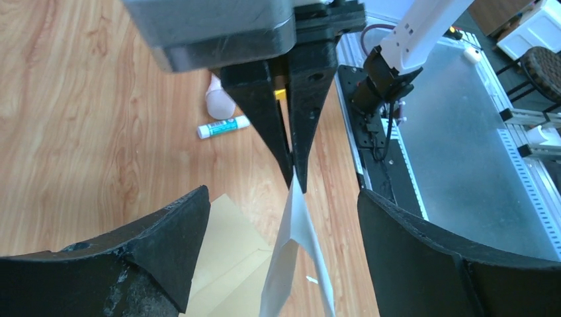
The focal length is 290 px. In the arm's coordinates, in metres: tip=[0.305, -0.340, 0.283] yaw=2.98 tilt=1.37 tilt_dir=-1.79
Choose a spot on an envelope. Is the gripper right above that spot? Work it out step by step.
Envelope: at (234, 255)
Where the gripper would land: (223, 262)
Gap right in the picture ≈ 0.014 m
Gap up in the picture ≈ 0.009 m
Picture right, in the arm's axes = (cos(yaw), sin(yaw)) = (cos(2.98), sin(2.98)) = (-0.987, 0.161)
Picture up, in the arm's axes = (-sin(yaw), cos(yaw)) = (-0.161, -0.987)
Move = gap right × picture right + gap up × picture up = 0.014 × (-0.987, 0.161) + 0.009 × (-0.161, -0.987) = (-0.015, -0.007) m
New position = tip + move = (0.305, -0.340) + (-0.015, -0.007) = (0.290, -0.347) m
Distance to move = √((-0.015)² + (-0.007)²) = 0.017 m
Lined up (within 0.02 m)? 0.017 < 0.02, so yes
